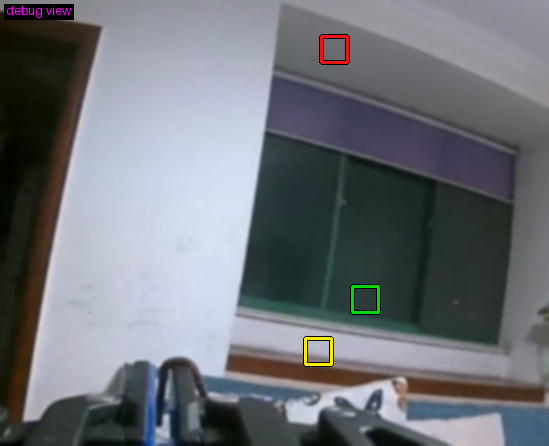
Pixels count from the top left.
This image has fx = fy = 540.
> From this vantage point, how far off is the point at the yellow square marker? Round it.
9 feet.
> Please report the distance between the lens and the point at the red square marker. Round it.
9 feet.
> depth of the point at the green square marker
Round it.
10 feet.
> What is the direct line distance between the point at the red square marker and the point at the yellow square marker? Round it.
5 feet.
